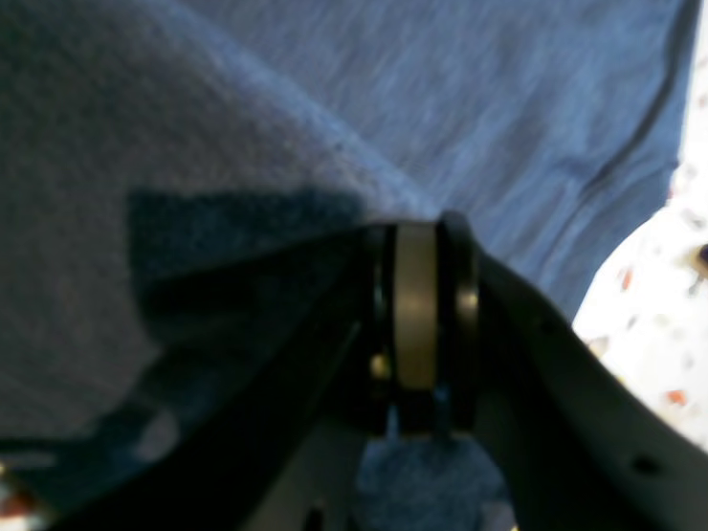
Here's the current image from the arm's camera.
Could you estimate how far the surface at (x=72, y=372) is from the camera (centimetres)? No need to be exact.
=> 13 centimetres.
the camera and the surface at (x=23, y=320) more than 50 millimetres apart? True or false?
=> true
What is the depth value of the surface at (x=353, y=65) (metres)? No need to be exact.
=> The depth is 0.20 metres.
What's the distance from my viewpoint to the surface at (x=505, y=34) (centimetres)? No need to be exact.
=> Somewhere near 22 centimetres.
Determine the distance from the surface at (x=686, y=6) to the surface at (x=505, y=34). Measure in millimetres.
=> I'd say 129 millimetres.
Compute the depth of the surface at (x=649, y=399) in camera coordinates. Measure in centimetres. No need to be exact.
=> Close to 23 centimetres.
